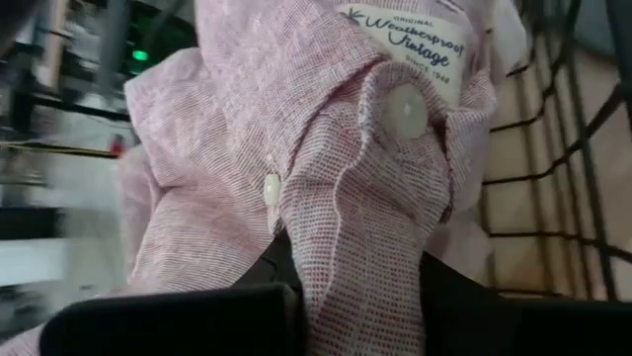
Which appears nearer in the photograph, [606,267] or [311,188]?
[311,188]

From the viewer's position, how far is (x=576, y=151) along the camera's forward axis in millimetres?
150

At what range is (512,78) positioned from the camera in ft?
0.580

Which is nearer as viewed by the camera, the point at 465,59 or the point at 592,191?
the point at 465,59

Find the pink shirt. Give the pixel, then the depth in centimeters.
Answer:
[357, 259], 6.5 centimeters

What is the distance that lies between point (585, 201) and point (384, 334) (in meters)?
0.142

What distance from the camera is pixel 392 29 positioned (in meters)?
0.118

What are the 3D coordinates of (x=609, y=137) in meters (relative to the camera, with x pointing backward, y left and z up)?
(-0.142, -0.131, 0.019)

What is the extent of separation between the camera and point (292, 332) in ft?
0.122

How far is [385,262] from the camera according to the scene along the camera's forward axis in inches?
2.66

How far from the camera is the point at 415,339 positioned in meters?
0.062

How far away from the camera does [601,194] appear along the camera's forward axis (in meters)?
0.142

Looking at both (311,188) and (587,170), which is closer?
(311,188)

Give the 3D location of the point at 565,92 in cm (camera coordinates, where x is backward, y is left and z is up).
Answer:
(-15.4, -12.1, 4.3)

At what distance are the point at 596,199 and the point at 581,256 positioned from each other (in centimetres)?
2.8

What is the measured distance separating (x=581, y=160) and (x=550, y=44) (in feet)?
0.200

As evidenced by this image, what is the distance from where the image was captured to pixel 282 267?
0.069 m

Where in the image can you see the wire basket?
(553, 178)
